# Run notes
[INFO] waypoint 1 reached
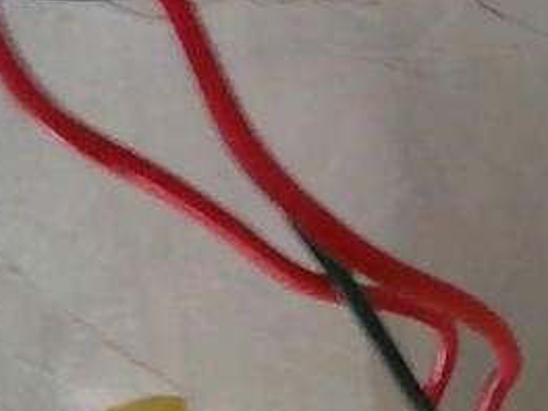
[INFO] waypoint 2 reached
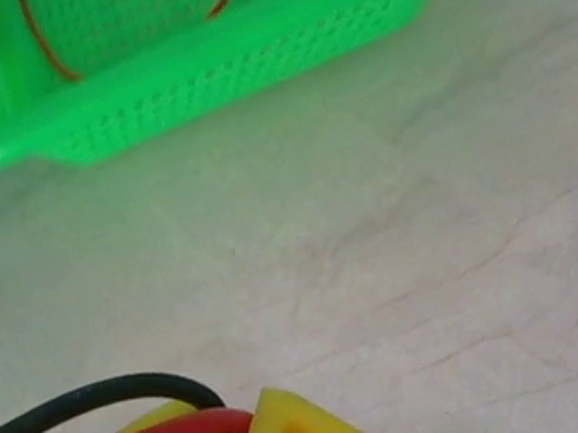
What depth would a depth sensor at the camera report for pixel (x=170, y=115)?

Depth: 29 centimetres.

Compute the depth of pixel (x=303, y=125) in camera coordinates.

Roughly 32 centimetres from the viewpoint.

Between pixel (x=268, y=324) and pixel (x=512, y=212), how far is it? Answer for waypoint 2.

Approximately 10 centimetres.

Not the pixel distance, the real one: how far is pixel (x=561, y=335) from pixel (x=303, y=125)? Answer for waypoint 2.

I get 13 centimetres.

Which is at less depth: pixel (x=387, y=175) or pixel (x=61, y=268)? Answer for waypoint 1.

Pixel (x=387, y=175) is the nearer one.

